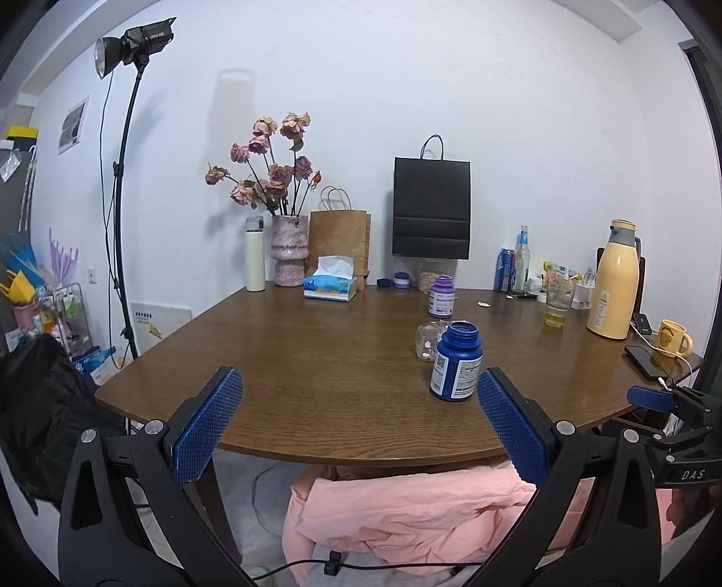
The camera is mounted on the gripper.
Find the open blue bottle. Give the pixel, then the depth in m.
(456,361), 0.325 m
I want to know how far the surface at (167,109) is from the camera. Reply in plain English.
The surface at (167,109) sits about 0.853 m away.
how far between the brown table at (316,361) and the surface at (224,389)
Reply in plain English.
That's roughly 0.362 m.
What's the distance from my viewpoint to the surface at (461,413)? Reply in plain English.
Around 0.312 m.
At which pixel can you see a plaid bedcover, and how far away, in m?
I can't tell, because I don't see any plaid bedcover.
